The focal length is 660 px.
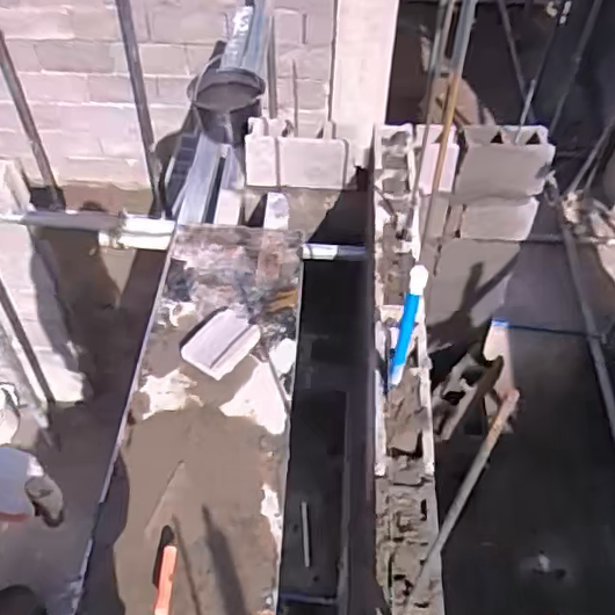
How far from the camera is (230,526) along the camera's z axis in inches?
55.89

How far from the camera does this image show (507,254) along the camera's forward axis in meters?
2.31

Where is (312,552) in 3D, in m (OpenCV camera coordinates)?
(0.021, 1.026, 2.768)

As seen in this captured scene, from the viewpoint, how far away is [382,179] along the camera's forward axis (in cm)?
190.0

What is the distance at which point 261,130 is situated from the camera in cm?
201.3

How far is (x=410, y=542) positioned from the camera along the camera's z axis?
4.134 feet

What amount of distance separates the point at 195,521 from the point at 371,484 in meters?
0.40

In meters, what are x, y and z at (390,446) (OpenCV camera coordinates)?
(0.172, 0.288, 1.381)

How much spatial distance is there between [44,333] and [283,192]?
1.31 metres

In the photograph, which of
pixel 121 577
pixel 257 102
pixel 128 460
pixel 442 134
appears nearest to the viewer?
pixel 121 577

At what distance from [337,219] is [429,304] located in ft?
2.01

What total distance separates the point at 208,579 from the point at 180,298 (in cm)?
75.8

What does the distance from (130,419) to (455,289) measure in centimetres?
136.3

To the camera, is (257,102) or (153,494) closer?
(153,494)

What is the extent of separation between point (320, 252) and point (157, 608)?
1.11 m

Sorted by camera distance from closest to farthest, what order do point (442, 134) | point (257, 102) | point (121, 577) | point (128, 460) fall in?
point (121, 577) → point (128, 460) → point (442, 134) → point (257, 102)

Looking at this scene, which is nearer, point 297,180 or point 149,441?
point 149,441

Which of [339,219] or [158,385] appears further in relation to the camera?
[339,219]

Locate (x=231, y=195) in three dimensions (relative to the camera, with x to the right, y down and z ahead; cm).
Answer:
(-24.6, -36.3, 212.2)

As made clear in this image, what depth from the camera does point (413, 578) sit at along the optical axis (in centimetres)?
122.3

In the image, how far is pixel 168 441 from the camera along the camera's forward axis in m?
1.55

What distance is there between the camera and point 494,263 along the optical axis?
234.4 centimetres

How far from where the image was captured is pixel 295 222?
214.8 cm
